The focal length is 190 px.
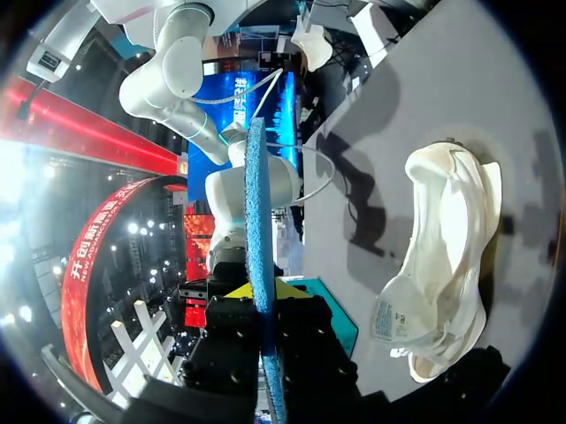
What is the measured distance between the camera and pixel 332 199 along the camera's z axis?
598 mm

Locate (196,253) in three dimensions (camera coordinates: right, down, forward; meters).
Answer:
(-2.961, 1.550, 6.405)

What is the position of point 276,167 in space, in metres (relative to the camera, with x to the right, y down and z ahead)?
(0.000, -0.081, 0.337)

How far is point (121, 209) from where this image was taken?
12.048ft

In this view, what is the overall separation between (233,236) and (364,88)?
0.421 m

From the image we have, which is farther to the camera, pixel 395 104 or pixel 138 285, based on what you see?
pixel 138 285

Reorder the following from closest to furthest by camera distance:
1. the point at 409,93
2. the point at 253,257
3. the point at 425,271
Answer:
1. the point at 253,257
2. the point at 425,271
3. the point at 409,93

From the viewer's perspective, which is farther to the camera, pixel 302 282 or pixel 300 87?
pixel 300 87

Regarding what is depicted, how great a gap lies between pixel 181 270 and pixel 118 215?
3557 millimetres

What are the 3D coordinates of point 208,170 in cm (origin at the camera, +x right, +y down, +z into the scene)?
(-84.5, -51.2, 217.7)

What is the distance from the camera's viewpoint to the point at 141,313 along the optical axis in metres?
3.565

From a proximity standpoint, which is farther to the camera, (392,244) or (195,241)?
(195,241)

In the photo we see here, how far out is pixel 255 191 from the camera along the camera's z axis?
7.3cm

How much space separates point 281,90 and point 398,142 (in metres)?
2.462

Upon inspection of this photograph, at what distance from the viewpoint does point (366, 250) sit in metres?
0.390

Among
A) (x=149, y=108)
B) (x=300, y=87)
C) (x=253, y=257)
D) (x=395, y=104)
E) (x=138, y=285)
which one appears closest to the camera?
(x=253, y=257)

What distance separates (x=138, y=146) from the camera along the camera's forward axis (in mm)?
3943

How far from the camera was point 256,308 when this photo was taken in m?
0.076

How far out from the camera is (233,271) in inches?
7.23

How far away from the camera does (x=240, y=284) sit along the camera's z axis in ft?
0.567

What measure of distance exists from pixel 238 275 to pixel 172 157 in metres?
7.079

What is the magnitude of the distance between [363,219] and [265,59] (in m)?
4.723

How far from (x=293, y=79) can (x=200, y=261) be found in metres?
6.431
